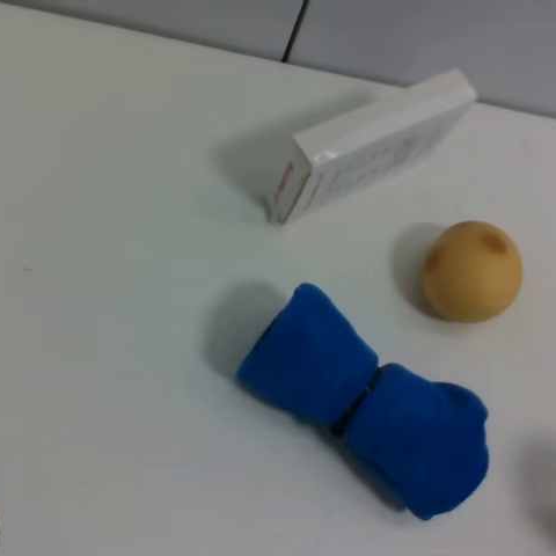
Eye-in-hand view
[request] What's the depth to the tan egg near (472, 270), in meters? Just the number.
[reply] 0.445
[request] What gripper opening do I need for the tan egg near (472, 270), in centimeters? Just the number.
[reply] 6.1
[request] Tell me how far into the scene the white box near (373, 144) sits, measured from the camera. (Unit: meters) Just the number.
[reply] 0.444
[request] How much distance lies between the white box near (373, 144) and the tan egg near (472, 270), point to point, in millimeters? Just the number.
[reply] 101
